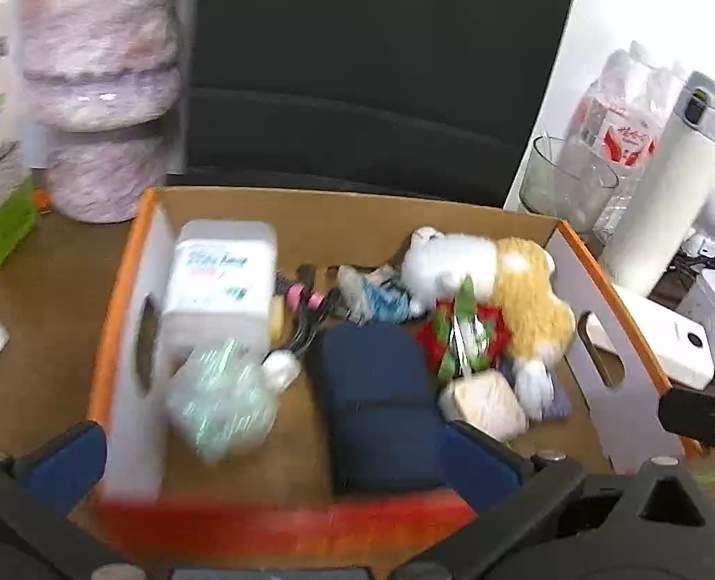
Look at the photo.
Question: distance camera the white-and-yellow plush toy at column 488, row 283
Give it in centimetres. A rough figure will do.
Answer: 36

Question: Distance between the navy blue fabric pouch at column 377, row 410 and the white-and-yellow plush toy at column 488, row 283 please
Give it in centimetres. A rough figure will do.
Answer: 13

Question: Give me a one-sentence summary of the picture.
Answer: A gripper is positioned over an open cardboard box of mixed items, including a plush toy, a red flower and a navy case, on a brown table.

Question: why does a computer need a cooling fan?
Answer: It moves hot air away from the components so they don't overheat.

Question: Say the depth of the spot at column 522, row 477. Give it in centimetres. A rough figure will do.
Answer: 10

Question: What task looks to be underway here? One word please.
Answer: Sorting

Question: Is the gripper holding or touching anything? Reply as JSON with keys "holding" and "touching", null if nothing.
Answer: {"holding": null, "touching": null}

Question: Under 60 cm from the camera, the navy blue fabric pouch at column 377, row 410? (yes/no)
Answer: Yes.

